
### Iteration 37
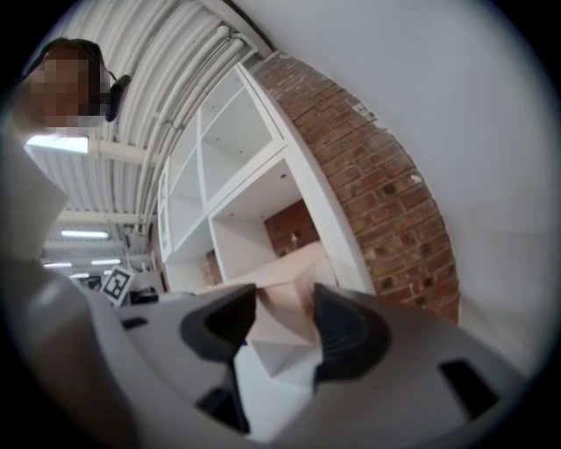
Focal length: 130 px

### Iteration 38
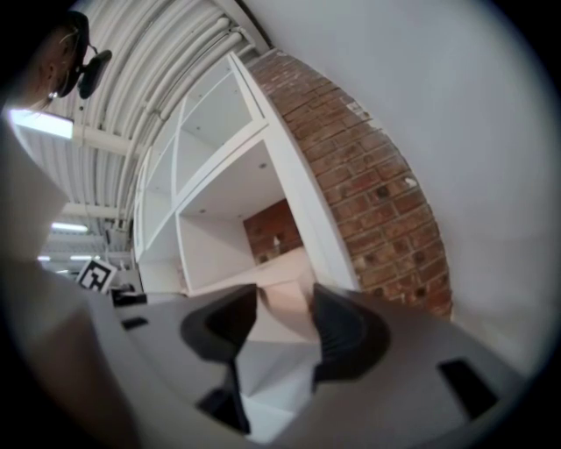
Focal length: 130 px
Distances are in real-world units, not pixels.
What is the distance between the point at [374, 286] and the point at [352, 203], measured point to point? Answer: Best guess: 10.9 in.
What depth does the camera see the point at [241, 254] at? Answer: It's about 15.6 in away.
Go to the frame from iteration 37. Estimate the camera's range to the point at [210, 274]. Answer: 36.1 in.
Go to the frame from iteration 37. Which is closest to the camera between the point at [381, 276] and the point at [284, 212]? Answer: The point at [381, 276] is closer.
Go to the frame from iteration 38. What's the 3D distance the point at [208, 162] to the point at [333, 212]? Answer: Close to 14.7 in.
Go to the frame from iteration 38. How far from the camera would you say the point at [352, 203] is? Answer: Somewhere near 15.6 in.
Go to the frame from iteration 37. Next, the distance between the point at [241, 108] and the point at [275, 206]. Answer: Around 14.7 in.
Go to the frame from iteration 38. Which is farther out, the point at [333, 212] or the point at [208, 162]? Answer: The point at [333, 212] is further away.
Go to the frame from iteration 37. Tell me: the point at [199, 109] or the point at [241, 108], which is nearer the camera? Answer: I'd say the point at [241, 108].
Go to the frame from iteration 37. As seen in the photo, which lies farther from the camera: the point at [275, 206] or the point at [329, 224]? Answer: The point at [275, 206], I'd say.
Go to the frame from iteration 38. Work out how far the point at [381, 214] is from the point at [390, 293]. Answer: Roughly 10.0 in.
